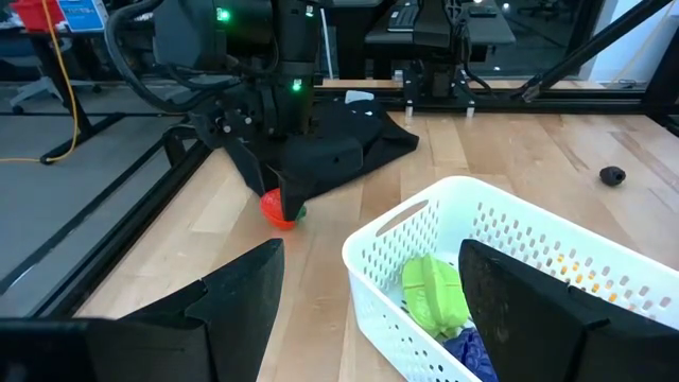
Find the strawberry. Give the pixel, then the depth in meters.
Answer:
(273, 209), 0.363 meters

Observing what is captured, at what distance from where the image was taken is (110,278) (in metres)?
0.329

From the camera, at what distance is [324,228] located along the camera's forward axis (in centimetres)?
38.0

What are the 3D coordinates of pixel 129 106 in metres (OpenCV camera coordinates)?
(-1.852, -0.765, 2.964)

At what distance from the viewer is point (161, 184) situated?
1.413 ft

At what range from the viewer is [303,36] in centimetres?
27.4

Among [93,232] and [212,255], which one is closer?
[212,255]

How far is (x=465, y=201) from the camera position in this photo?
304mm

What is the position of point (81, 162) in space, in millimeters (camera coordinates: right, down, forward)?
(-1693, -205, 2199)

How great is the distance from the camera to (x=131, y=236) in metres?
0.364

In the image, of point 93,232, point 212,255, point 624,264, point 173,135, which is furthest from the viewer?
point 93,232

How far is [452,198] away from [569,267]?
10.1 centimetres

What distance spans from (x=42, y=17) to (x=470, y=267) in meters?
2.544

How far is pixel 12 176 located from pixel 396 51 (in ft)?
8.199

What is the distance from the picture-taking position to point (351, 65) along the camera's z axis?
940 mm

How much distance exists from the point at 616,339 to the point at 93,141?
3.045 meters

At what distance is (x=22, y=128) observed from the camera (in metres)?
2.645

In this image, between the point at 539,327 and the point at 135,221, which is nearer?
the point at 539,327
